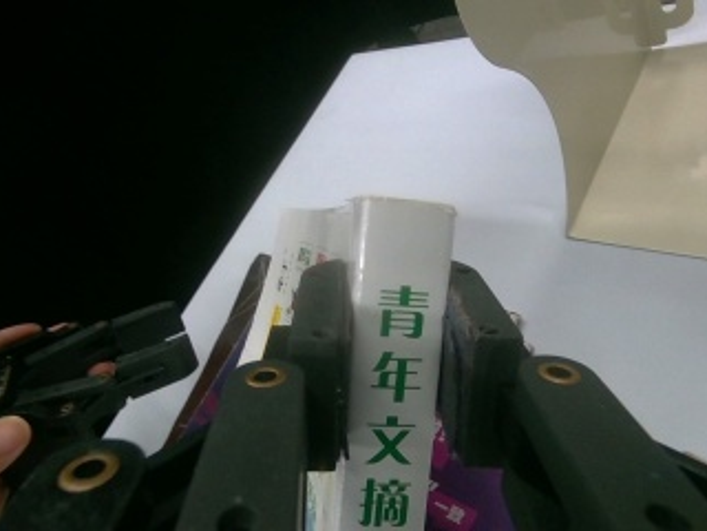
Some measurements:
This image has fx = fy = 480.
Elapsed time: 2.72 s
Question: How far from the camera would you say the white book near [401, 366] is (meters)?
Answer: 0.091

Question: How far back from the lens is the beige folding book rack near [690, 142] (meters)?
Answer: 0.242

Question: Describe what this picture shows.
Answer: A black gripper has its jaws on either side of a white book spine with green Chinese characters, above a white surface with a beige object at the upper right and part of a hand with another black gripper at the left.

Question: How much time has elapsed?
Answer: The elapsed time is 2.72 s.

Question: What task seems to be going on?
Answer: Books seem to be getting picked up or arranged with a gripper.

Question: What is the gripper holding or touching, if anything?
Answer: A white book with green lettering

